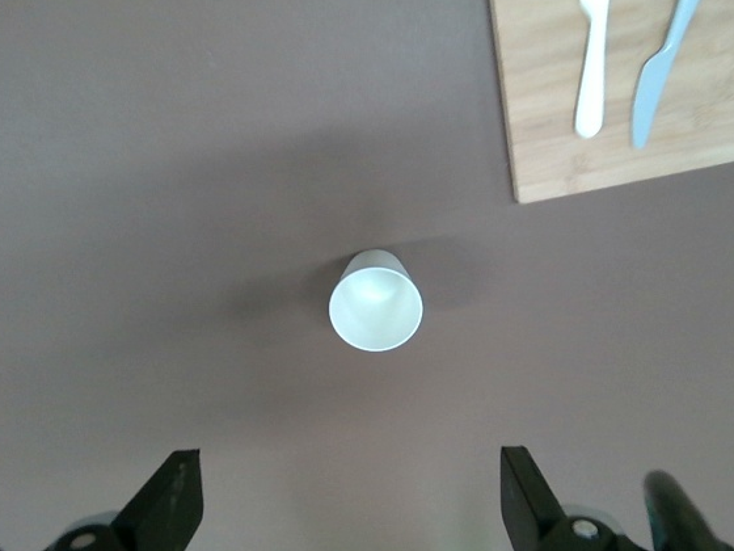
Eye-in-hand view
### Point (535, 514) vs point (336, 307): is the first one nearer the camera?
yes

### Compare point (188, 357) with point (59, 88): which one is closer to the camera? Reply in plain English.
I'd say point (59, 88).

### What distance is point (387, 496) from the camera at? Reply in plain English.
About 590mm from the camera.

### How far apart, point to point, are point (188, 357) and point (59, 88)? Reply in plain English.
Roughly 273mm in a straight line.

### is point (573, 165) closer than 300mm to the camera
no

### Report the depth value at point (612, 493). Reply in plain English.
I'd say 588mm.

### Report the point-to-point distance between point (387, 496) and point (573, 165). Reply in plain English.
About 416mm.

